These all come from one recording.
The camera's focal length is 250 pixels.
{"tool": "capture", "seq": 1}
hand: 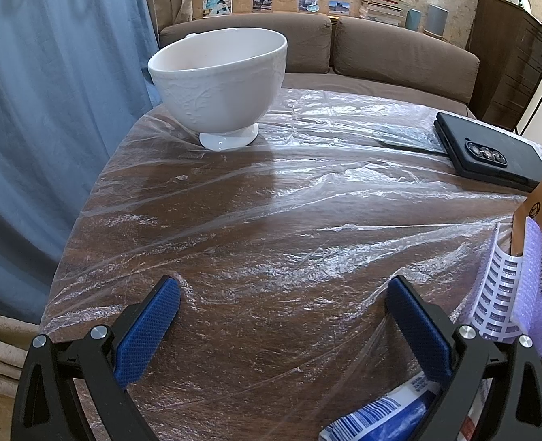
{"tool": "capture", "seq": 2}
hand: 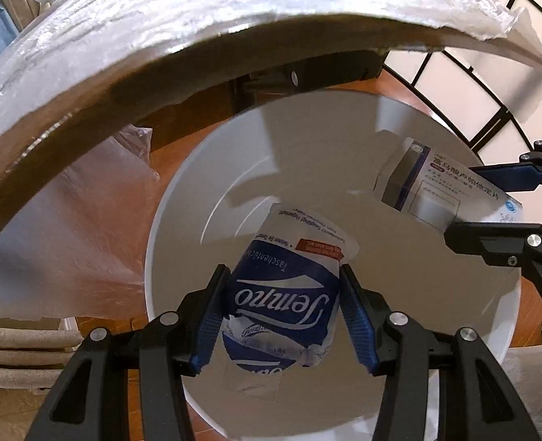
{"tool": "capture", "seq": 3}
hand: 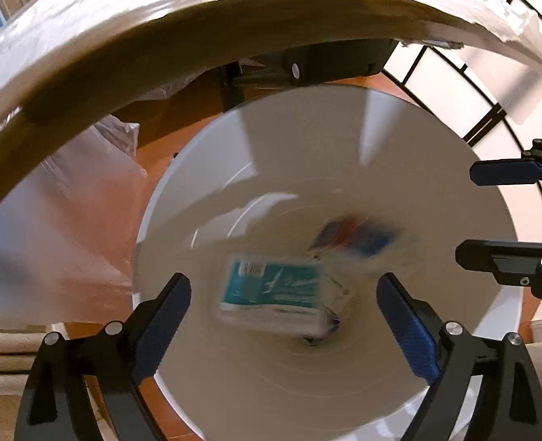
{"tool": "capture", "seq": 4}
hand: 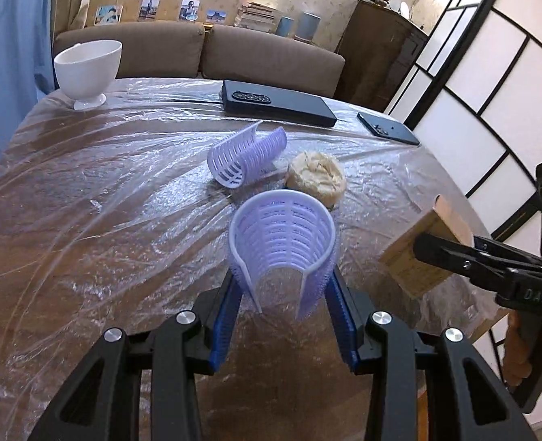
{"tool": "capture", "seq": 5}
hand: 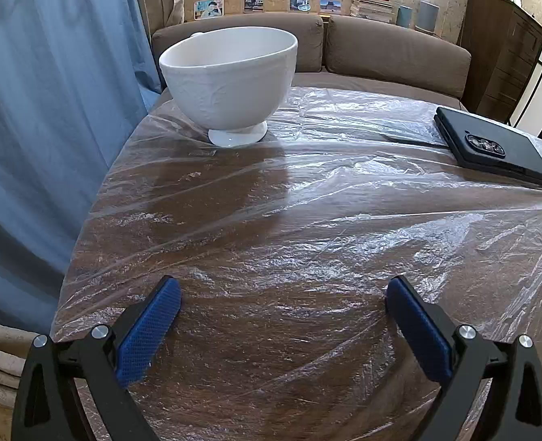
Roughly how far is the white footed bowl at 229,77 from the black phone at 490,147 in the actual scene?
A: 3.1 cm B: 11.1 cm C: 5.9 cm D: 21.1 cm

D: 21.1 cm

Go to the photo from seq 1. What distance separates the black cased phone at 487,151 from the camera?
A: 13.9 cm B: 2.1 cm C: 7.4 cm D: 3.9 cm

A: 13.9 cm

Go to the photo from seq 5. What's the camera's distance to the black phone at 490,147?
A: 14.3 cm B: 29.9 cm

A: 14.3 cm

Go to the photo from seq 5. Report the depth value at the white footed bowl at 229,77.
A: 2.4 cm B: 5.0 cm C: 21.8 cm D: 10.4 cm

D: 10.4 cm

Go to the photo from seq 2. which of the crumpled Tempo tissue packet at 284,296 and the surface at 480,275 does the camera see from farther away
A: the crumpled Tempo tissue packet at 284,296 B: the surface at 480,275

B: the surface at 480,275

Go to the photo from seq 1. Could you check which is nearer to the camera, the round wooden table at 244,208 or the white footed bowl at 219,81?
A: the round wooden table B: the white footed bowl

B: the white footed bowl

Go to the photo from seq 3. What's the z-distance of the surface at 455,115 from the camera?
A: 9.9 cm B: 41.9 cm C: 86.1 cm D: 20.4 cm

C: 86.1 cm

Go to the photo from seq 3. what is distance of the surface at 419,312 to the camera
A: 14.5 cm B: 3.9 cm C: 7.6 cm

C: 7.6 cm

